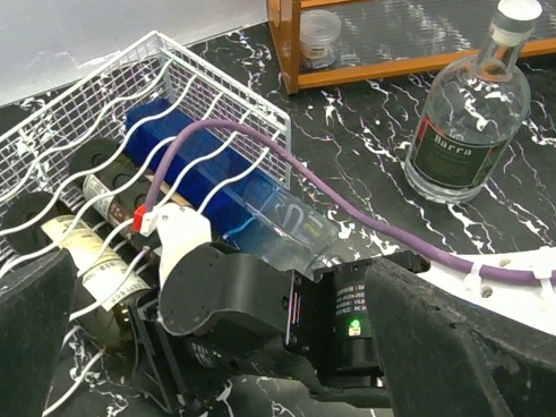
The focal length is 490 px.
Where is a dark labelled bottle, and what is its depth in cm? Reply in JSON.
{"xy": [478, 100], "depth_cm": 45.4}
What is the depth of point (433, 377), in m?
0.100
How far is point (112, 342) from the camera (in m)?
0.456
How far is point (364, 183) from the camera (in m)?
0.593
